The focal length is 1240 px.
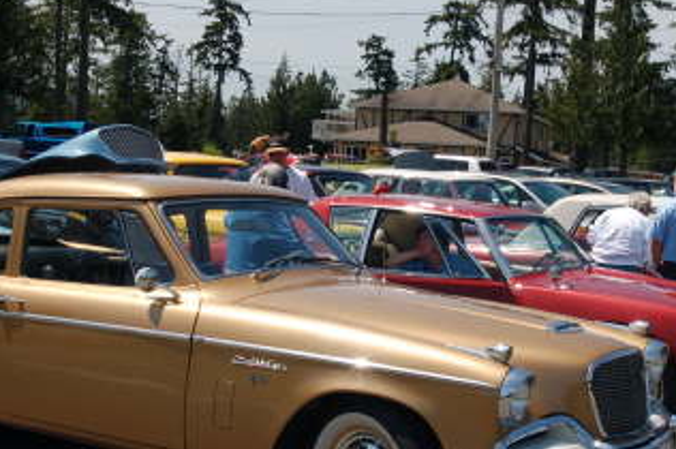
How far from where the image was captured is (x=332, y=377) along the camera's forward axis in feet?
17.9

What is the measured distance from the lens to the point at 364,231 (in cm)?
895

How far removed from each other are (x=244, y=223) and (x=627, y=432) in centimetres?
225

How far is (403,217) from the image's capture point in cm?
885

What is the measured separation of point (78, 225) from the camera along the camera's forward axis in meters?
6.53

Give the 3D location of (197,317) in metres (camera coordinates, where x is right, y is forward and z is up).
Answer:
(-0.66, 5.90, -0.44)

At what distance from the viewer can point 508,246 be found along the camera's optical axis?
349 inches

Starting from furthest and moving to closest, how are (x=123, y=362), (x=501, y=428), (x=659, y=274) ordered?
1. (x=659, y=274)
2. (x=123, y=362)
3. (x=501, y=428)

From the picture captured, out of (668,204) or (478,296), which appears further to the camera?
(668,204)

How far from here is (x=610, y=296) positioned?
854cm

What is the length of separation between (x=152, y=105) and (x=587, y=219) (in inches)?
2730

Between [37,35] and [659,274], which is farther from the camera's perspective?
[37,35]

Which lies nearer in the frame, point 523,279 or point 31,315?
point 31,315

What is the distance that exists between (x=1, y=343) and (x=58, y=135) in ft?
86.8

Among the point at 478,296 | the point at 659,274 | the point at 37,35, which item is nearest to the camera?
the point at 478,296

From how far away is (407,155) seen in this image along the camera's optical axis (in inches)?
1156

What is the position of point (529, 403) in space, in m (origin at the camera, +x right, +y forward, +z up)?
(0.81, 5.22, -0.76)

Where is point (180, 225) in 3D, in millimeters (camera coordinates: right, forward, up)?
(-795, 6324, -5)

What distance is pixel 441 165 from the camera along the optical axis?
29179mm

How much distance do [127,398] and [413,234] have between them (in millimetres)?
3232

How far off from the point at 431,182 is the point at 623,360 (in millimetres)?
12031

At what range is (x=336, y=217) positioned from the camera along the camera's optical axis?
377 inches

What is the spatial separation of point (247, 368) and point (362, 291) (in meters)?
0.85
